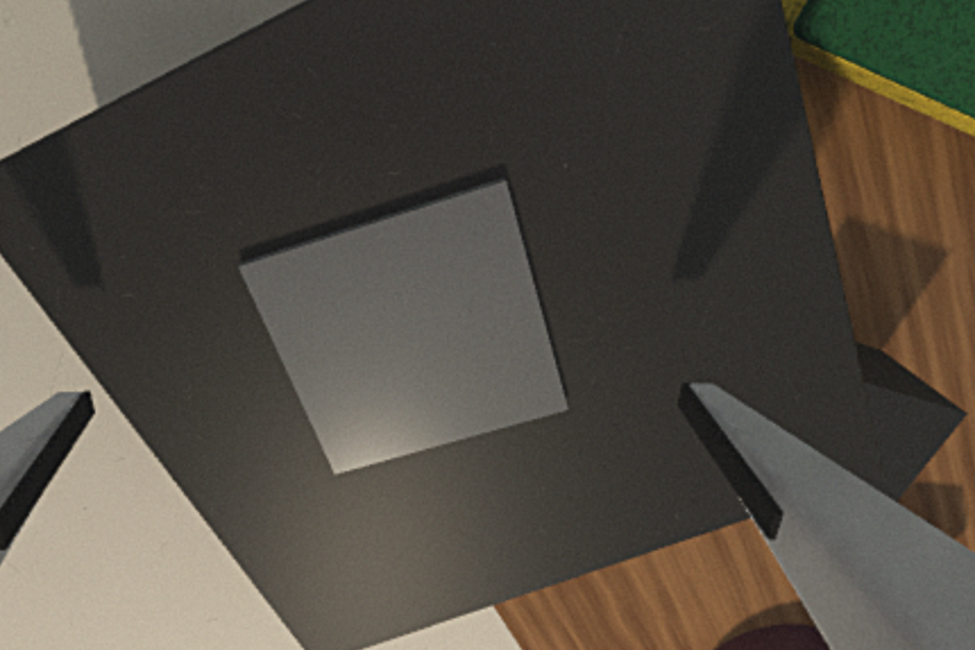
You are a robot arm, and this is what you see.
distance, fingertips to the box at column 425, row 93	0.06 metres
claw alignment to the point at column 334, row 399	left by 0.01 metres, then down by 0.01 metres
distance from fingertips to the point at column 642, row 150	0.07 metres
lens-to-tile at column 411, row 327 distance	0.14 metres
